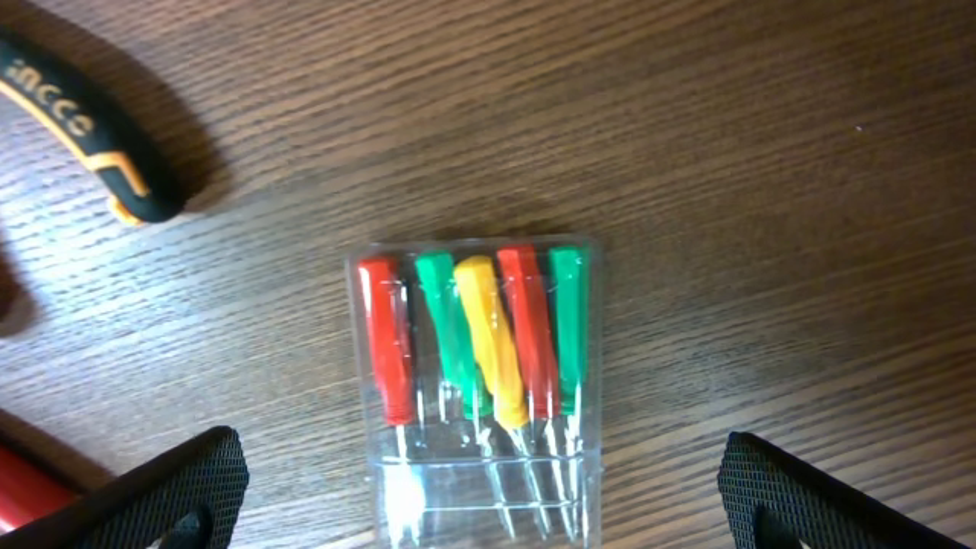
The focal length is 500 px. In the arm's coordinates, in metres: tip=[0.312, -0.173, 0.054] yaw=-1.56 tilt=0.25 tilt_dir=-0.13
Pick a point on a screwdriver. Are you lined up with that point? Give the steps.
Screwdriver: pixel (496, 356)
Spot straight below the gripper: (476, 349)
Gap right in the picture: about 0.006 m
Gap up in the picture: about -0.002 m
Picture right, in the arm's axes = (cos(yaw), sin(yaw)) = (cos(-1.56), sin(-1.56)) = (0.011, -1.000)
Picture up, in the arm's axes = (-sin(yaw), cos(yaw)) = (1.000, 0.011)
Move = gap right * picture right + gap up * picture up = 0.006 * (0.011, -1.000) + (-0.002) * (1.000, 0.011) = (-0.002, -0.006) m
New position = tip + move = (0.312, -0.173) + (-0.002, -0.006) = (0.310, -0.179) m
Distance to move = sqrt((-0.002)^2 + (-0.006)^2) = 0.006 m
Lined up (within 0.02 m)? 0.006 < 0.02, so yes
